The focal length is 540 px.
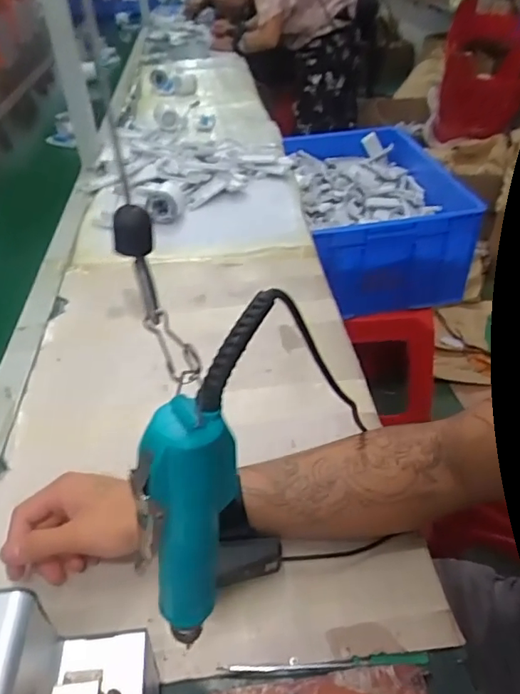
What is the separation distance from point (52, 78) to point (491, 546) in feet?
6.856

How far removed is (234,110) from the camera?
4.623 feet

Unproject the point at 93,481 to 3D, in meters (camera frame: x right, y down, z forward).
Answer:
(-0.136, 0.110, 0.443)

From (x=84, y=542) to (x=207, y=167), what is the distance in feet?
2.600

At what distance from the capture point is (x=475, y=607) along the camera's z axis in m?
0.573

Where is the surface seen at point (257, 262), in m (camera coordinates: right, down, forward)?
(-0.004, -0.131, 0.839)

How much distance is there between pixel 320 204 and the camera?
1.280m

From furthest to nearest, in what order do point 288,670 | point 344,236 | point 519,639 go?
point 344,236, point 519,639, point 288,670

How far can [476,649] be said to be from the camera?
0.539m

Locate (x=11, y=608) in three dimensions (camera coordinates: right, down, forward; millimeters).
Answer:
(-134, 141, 293)

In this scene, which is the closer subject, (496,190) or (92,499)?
(92,499)

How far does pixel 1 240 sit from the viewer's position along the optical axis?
1.301 meters

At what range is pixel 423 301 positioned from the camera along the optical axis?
3.881ft

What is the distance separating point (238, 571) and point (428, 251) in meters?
0.846

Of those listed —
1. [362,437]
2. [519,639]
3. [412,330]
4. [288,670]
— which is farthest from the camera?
[412,330]

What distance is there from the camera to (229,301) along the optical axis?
74.7 centimetres

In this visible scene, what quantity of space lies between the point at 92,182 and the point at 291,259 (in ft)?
1.559

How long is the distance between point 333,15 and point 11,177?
1.353 metres

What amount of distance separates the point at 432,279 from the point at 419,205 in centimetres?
21.5

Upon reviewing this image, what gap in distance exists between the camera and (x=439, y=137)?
2260 millimetres

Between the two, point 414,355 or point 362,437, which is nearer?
point 362,437

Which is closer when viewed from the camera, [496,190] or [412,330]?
[412,330]

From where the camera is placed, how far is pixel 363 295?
113.7 centimetres
